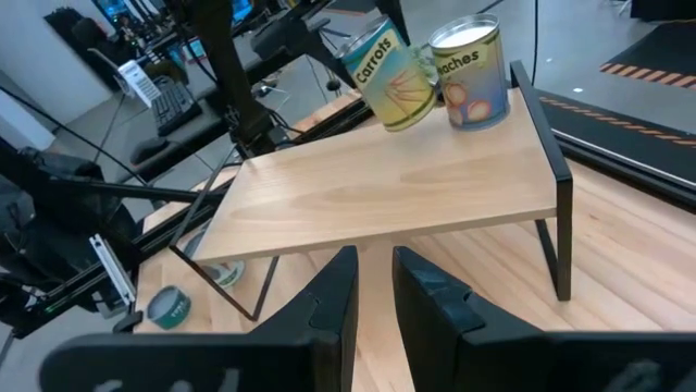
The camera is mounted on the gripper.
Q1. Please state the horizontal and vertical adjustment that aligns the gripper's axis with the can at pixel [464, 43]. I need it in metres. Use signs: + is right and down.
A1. +0.100, -0.076

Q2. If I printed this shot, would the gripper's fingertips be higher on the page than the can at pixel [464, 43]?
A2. no

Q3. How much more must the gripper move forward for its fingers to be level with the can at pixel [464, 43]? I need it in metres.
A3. 0.259

